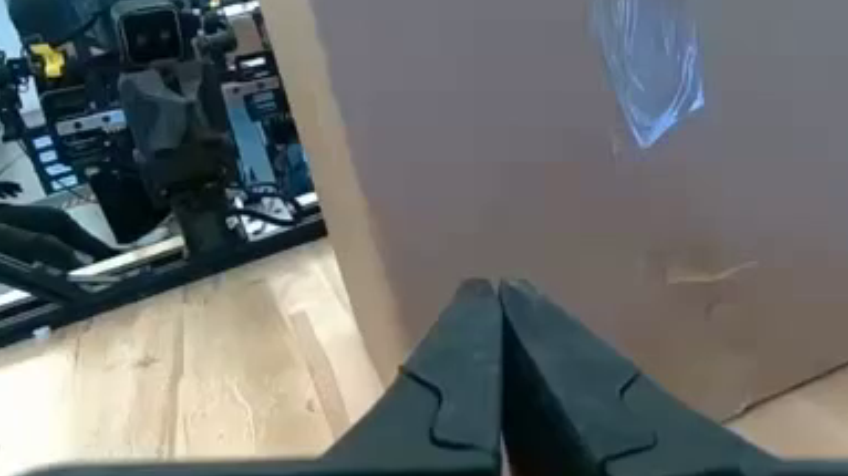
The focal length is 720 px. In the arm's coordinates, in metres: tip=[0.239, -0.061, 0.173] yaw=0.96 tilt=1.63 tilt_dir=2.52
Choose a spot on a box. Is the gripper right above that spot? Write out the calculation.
Box: at (583, 32)
Going straight down, the gripper lands: below the image
Gap right in the image ≈ 0.052 m
Gap up in the image ≈ 0.178 m
Image right, in the arm's axes = (cos(yaw), sin(yaw)) = (cos(0.96), sin(0.96)) = (0.574, 0.819)
Image up, in the arm's axes = (-sin(yaw), cos(yaw)) = (-0.819, 0.574)
Move = gap right × image right + gap up × image up = 0.052 × (0.574, 0.819) + 0.178 × (-0.819, 0.574) = (-0.116, 0.145) m
Target = tip + move = (0.239, -0.061) + (-0.116, 0.145) = (0.123, 0.084) m
Distance to move = √((-0.116)² + 0.145²) = 0.186 m
Lined up (within 0.02 m)? 0.186 ≥ 0.02, so no
